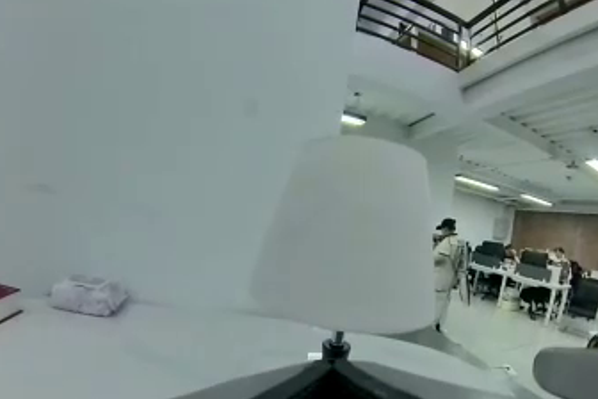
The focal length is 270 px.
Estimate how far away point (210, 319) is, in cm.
63.3
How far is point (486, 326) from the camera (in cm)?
351.6
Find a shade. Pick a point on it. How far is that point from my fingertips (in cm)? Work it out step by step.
Where the fingertips would meet: pixel (340, 354), depth ≈ 11.0 cm
Shade: pixel (340, 237), depth ≈ 23.6 cm
Ahead = object depth − fingertip depth = 23.6 − 11.0 = 12.6 cm
Right of the fingertips ≈ 0.9 cm
Down from the fingertips ≈ -4.7 cm
Straight-line distance = √(ahead² + right² + down²) = √(12.6² + 0.9² + (-4.7)²) = 13.5 cm
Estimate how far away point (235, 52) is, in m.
0.63
